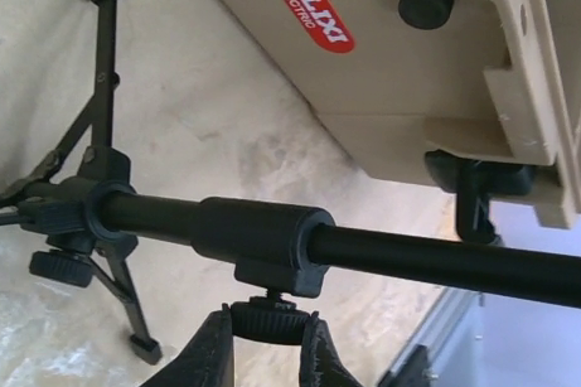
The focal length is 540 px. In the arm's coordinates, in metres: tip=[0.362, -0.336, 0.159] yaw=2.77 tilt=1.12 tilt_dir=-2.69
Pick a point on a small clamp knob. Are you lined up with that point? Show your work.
Small clamp knob: at (267, 317)
Spot straight below the gripper: (84, 285)
Gap right in the image: about -0.012 m (measured parallel to the ground, though from here the point appears right of the landing spot)
Gap up in the image: about 0.006 m (measured parallel to the ground, though from here the point appears below the landing spot)
Image right, in the arm's axes = (cos(yaw), sin(yaw)) = (cos(2.77), sin(2.77)) = (-0.932, 0.363)
Image up, in the arm's axes = (-sin(yaw), cos(yaw)) = (-0.363, -0.932)
Move = gap right * image right + gap up * image up = -0.012 * (-0.932, 0.363) + 0.006 * (-0.363, -0.932) = (0.009, -0.010) m
Target = tip + move = (0.362, -0.336) + (0.009, -0.010) = (0.371, -0.346) m
Length of the move = sqrt(0.009^2 + (-0.010)^2) = 0.013 m
Lined up (within 0.02 m)? 0.013 < 0.02, so yes
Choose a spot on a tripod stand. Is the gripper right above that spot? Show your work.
Tripod stand: at (87, 199)
Spot straight below the gripper: (84, 285)
Gap right in the image: about -0.005 m
Gap up in the image: about 0.031 m
Image right, in the arm's axes = (cos(yaw), sin(yaw)) = (cos(2.77), sin(2.77)) = (-0.932, 0.363)
Image up, in the arm's axes = (-sin(yaw), cos(yaw)) = (-0.363, -0.932)
Move = gap right * image right + gap up * image up = -0.005 * (-0.932, 0.363) + 0.031 * (-0.363, -0.932) = (-0.007, -0.031) m
Target = tip + move = (0.362, -0.336) + (-0.007, -0.031) = (0.355, -0.367) m
Length of the move = sqrt((-0.007)^2 + (-0.031)^2) = 0.032 m
Lined up (within 0.02 m)? 0.032 >= 0.02, so no
